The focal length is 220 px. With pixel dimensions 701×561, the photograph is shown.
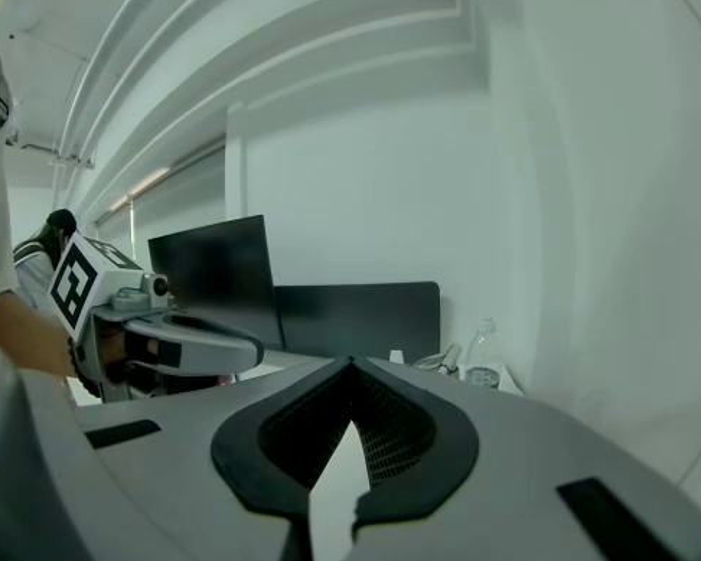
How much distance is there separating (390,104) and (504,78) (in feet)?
1.106

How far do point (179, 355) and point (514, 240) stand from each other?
693 mm

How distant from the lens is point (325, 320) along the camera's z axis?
26.22 inches

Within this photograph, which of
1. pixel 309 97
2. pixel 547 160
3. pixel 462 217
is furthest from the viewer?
pixel 309 97

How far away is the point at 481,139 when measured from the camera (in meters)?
0.477

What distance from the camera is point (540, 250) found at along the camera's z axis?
0.387 meters

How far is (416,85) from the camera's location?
0.490 meters

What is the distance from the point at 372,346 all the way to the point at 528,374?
0.422 m

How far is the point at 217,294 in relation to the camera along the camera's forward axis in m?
0.609

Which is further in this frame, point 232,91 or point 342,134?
point 232,91

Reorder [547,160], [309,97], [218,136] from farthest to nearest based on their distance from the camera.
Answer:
[218,136] → [309,97] → [547,160]

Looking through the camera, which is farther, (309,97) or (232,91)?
(232,91)

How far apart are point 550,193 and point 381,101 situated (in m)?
0.541

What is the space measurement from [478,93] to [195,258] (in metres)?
1.009

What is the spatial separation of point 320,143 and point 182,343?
702 millimetres

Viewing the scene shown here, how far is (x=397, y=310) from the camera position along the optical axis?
59.6 centimetres

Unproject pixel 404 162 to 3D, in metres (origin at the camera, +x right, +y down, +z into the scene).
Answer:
(0.158, -0.338, 0.558)

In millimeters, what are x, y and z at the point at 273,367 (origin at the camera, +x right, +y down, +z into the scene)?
(-248, 286, 682)

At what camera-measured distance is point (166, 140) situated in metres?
0.874

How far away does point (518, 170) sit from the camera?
1.366 ft

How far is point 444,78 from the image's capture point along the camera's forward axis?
1.502 ft

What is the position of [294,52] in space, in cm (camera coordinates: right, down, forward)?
(-22.7, -88.4, 56.5)

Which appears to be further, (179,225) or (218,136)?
(179,225)
